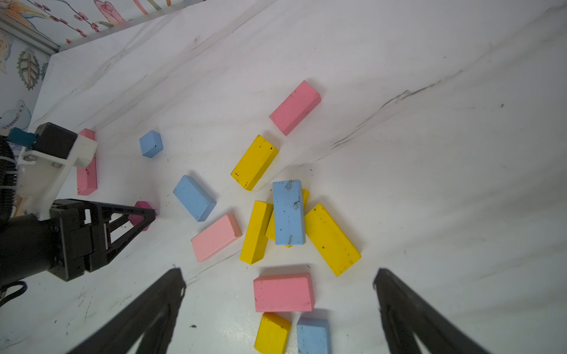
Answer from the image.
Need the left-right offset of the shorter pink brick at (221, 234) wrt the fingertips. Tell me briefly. About 6.8 centimetres to the left.
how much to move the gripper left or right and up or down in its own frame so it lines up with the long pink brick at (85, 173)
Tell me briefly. Shift 34.3 centimetres to the left and 7.6 centimetres down.
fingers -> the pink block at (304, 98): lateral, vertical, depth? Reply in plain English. Estimate: 3.1 centimetres to the right, 5.3 centimetres up and 18.6 centimetres forward.
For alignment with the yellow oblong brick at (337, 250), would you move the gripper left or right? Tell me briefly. Right for the yellow oblong brick at (337, 250).
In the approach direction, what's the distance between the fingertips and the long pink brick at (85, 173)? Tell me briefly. 24.7 centimetres more.
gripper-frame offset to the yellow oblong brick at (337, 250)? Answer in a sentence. The gripper should go 5.8 centimetres to the right, 6.3 centimetres down and 7.8 centimetres forward.
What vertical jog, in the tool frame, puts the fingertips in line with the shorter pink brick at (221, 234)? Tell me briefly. Move the gripper 8.4 centimetres down.
